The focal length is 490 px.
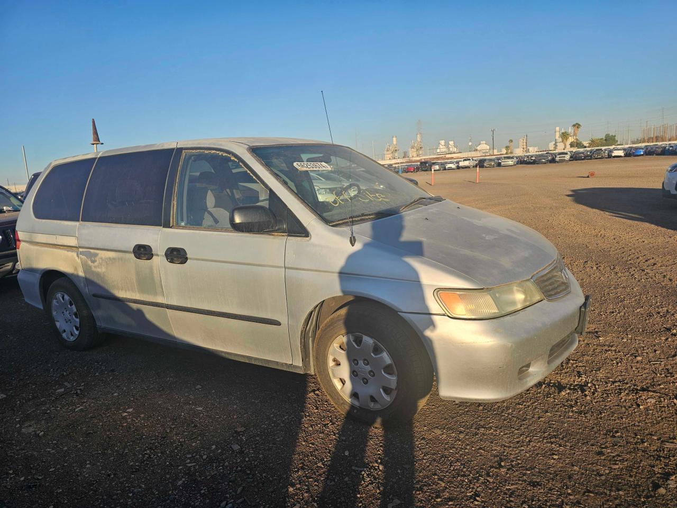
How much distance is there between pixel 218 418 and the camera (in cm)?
325

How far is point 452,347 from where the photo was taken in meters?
2.61

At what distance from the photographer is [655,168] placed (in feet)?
98.1

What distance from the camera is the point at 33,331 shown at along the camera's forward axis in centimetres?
534

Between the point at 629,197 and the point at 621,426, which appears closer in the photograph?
the point at 621,426

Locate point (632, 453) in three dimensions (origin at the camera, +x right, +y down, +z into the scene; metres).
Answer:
(1.56, 1.06, 2.60)

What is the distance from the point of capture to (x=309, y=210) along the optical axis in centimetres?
317

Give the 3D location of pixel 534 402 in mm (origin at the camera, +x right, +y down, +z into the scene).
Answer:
(1293, 976, 3217)

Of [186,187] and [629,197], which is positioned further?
[629,197]

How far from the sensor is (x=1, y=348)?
4844 mm

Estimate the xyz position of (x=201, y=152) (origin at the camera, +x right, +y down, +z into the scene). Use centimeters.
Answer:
(-105, -78, 373)

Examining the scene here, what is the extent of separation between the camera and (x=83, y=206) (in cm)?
430

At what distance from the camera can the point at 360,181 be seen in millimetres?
3855

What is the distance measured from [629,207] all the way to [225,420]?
1244 cm

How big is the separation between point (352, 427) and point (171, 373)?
5.85 feet

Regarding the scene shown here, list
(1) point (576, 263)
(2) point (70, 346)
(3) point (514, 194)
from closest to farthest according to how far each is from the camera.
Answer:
(2) point (70, 346), (1) point (576, 263), (3) point (514, 194)

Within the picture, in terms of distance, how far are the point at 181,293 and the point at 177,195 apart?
76 cm

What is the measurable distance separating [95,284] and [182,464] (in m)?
2.04

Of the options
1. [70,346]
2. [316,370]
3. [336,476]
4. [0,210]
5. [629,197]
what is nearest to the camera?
[336,476]

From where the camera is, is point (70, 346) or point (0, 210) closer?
point (70, 346)

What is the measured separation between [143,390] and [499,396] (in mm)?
2617

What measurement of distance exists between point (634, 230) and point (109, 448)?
9224mm

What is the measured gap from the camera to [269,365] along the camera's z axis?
337cm
